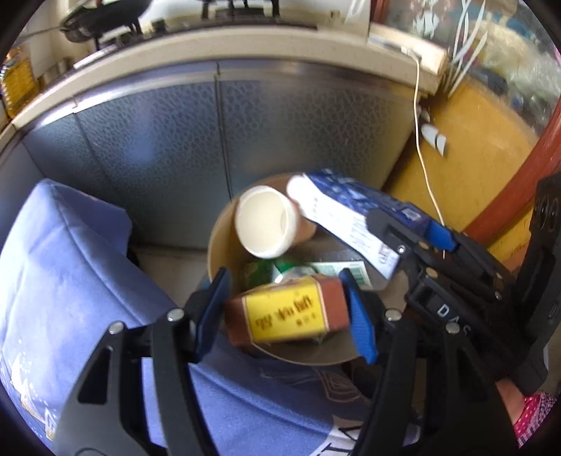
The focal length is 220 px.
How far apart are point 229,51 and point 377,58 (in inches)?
8.61

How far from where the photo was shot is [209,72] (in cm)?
27.5

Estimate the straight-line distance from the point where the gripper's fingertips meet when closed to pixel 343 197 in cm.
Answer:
8.1

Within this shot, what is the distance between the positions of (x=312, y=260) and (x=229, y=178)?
322 mm

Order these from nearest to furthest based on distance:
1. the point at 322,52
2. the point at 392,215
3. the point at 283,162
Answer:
the point at 392,215
the point at 322,52
the point at 283,162

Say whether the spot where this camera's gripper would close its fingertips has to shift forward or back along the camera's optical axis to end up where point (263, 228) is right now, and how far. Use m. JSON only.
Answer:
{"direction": "forward", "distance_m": 0.084}

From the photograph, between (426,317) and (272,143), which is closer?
(426,317)

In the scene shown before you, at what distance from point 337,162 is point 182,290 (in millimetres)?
721

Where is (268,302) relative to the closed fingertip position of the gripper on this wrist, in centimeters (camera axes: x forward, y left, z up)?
(-3.7, 0.7, -0.2)

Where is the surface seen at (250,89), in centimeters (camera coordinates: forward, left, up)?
(30.4, 5.5, 21.8)

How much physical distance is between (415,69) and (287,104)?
0.229 m

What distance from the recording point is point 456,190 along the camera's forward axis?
28.3cm

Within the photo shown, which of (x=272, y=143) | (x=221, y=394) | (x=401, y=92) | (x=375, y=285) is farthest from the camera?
(x=272, y=143)

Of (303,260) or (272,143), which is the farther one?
(272,143)

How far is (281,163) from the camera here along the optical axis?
443mm

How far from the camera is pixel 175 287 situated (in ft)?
2.484

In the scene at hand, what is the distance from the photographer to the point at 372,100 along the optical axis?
1.016 ft

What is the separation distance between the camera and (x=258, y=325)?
0.092 metres

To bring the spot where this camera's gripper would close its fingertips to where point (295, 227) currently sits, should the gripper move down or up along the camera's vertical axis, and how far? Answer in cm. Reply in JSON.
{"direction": "up", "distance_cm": 3.0}

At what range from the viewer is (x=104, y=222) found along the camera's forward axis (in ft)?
1.055

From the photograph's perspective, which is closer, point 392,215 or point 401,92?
point 392,215

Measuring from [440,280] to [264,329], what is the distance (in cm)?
8.7

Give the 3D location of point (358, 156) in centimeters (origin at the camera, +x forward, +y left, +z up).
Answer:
(42.0, -15.5, 13.7)

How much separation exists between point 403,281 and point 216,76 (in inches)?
15.41

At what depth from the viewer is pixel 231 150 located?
0.412 m

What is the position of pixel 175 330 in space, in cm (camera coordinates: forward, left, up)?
(6.4, 3.9, -3.9)

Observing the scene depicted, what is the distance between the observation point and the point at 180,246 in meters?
0.780
